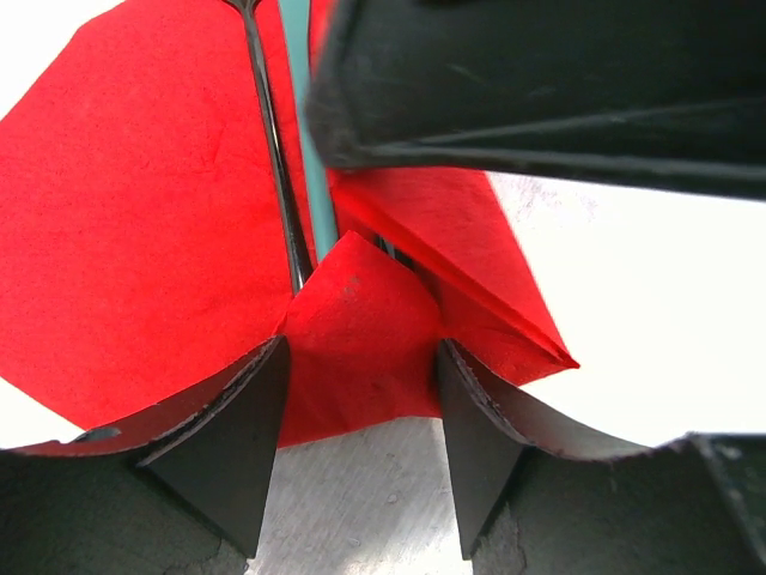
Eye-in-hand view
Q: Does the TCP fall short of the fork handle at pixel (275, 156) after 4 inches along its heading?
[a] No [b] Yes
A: [a]
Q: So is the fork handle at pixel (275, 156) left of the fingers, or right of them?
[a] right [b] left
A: [b]
